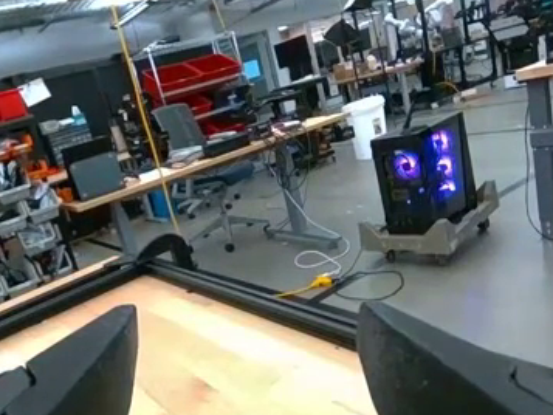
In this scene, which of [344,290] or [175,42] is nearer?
[344,290]

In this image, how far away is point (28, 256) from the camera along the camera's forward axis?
9.255ft

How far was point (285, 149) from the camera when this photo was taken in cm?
363.7

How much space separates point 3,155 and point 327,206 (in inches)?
97.58

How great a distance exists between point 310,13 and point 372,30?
0.728 meters

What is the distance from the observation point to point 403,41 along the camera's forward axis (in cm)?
546.9

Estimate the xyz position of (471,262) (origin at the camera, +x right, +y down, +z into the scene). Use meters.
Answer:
(0.970, 0.284, 2.716)

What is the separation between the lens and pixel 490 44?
5.311 meters

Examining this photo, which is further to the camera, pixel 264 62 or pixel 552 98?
pixel 264 62

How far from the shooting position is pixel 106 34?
17.340ft

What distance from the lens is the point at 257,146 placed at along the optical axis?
3359 mm

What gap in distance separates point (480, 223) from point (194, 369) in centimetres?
281.4

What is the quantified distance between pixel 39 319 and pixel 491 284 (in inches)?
85.62

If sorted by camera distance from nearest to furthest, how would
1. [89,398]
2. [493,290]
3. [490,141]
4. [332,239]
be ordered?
[89,398] < [493,290] < [332,239] < [490,141]

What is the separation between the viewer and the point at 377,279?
2.737 m

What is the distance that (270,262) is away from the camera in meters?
3.350

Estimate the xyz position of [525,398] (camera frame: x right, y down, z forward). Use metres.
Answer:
(0.031, 0.025, 0.068)

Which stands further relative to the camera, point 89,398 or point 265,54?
point 265,54

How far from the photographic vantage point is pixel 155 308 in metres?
0.676

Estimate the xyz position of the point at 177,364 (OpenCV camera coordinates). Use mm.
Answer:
(-105, 167, 517)

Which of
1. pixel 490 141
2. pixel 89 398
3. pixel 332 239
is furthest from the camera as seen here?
pixel 490 141

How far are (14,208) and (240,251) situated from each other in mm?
1600

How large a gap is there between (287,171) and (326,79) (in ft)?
6.001
